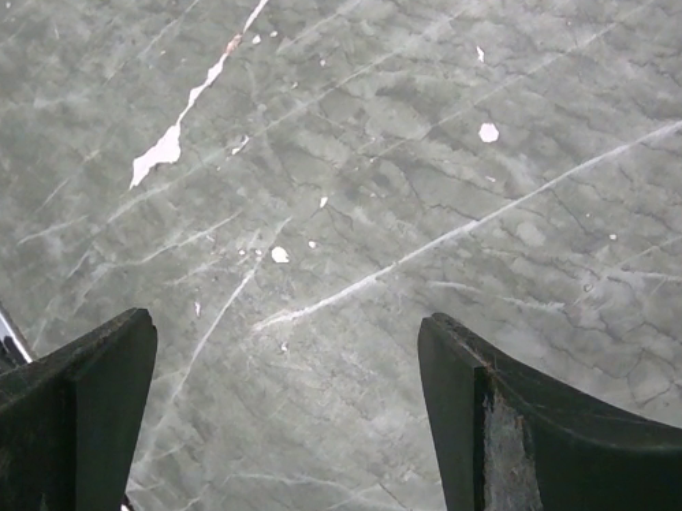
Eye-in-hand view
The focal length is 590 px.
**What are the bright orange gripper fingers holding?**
The fingers are black, not orange, and hold nothing.

**Range to pixel (670, 209) (centimeters)? No need to be exact. Spell it out.**
Nineteen centimetres

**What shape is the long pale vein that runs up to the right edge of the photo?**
It is a long, thin, slightly curved line.

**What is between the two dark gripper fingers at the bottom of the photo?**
Only the bare grey marbled surface is between the gripper fingers.

**Compared to the grey tabletop located at (539, 130), how much farther from the lens is pixel (14, 58) (centimeters)? No need to be exact. Spell it out.**
Eleven centimetres

